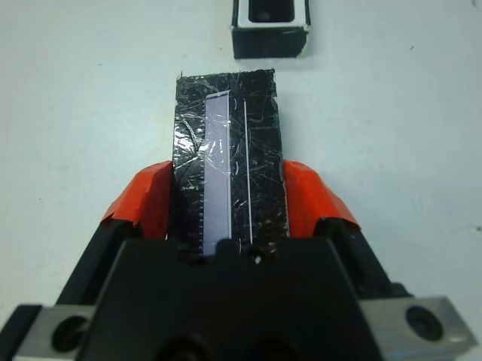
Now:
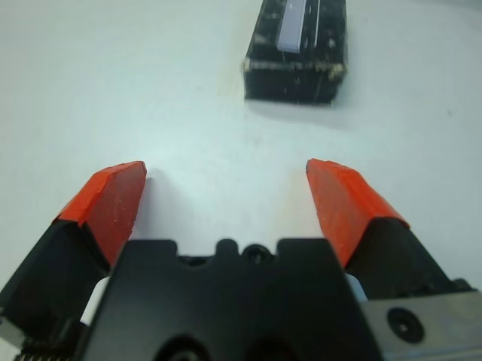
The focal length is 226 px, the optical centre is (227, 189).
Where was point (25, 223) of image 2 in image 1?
[70, 209]
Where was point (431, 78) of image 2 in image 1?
[390, 19]
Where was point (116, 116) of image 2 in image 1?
[115, 107]
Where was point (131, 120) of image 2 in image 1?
[129, 108]
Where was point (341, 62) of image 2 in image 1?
[306, 22]
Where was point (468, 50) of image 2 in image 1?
out of view
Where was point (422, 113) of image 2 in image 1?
[381, 56]
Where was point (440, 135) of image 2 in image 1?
[396, 75]
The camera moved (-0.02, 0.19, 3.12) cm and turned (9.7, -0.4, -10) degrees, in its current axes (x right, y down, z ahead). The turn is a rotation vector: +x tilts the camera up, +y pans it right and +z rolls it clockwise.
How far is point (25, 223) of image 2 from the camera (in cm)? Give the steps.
Same point in image 1: (70, 209)
Lens distortion: small
Corrected for the turn = (70, 209) rotated by (-9.7, 0.4, 10) degrees = (65, 220)
Shift in x = 65 - 25 = 40 px
Pixels from centre = 65 - 227 = -162 px
Depth = (focal length * move right - pixels from centre * move ahead) / shift = (226 * (-0.02) - (-162) * 3.12) / 40 = (-4.52 - (-505.44)) / 40 = 500.92 / 40 = 12.5 cm
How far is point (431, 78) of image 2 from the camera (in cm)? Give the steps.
Same point in image 1: (390, 19)
Lens distortion: too large to triangulate
Estimated depth ~ 16.6 cm
